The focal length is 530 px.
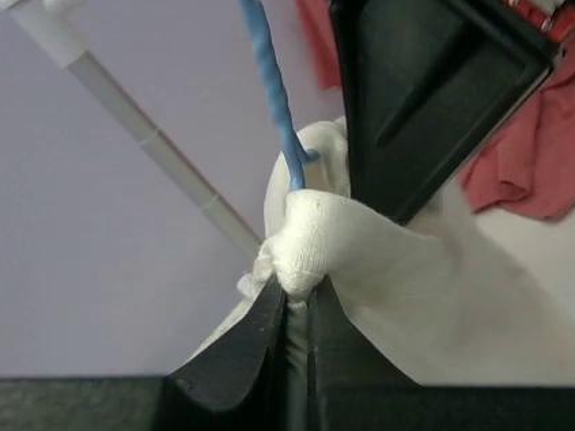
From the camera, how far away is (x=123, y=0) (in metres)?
0.61

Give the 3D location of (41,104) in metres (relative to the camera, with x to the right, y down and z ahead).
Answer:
(-0.271, -0.123, 0.604)

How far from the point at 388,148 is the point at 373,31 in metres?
0.04

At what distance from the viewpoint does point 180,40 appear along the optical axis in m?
0.66

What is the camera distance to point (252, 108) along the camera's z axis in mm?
729

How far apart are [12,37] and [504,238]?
1.891 feet

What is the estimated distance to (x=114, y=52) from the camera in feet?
2.05

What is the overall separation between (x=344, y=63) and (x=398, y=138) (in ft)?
0.09

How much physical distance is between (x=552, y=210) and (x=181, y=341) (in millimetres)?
532

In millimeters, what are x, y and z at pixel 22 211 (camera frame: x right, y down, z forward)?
(-302, -4, 627)

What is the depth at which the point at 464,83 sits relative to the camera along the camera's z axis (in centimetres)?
14.5

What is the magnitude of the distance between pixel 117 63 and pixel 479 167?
1.466ft

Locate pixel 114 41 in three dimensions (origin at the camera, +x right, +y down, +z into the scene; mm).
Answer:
(-196, -199, 621)

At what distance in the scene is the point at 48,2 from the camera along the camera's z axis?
0.37 meters

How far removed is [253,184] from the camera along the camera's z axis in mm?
765

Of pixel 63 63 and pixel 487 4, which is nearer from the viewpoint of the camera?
pixel 487 4

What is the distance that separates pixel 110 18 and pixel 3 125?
166 millimetres

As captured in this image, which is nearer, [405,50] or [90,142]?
[405,50]

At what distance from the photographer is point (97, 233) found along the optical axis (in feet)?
2.22

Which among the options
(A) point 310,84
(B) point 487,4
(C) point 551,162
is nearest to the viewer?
(B) point 487,4

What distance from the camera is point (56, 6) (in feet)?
1.23

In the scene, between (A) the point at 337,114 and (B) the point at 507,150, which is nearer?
(B) the point at 507,150

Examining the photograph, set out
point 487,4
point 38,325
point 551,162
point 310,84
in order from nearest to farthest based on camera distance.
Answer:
point 487,4 < point 551,162 < point 38,325 < point 310,84
